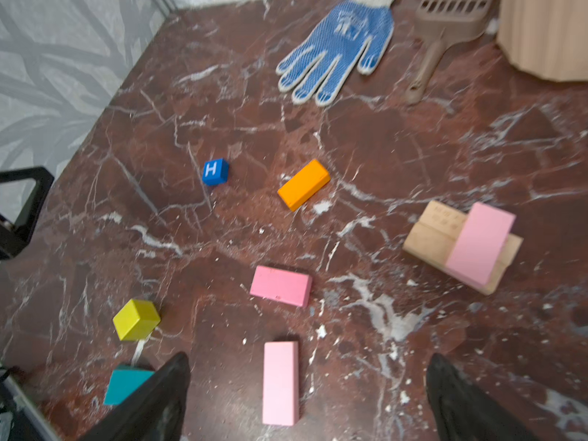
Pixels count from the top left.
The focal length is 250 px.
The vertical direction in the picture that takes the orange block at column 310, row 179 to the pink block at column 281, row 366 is down.
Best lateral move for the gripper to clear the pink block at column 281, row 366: right.
